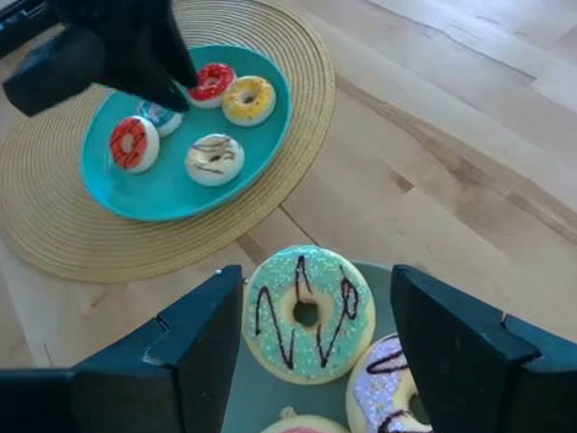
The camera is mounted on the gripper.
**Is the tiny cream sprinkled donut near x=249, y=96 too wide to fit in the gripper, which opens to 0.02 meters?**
yes

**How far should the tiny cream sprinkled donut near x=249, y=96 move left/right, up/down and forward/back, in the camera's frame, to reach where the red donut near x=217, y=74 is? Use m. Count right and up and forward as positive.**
-0.033, 0.028, 0.022

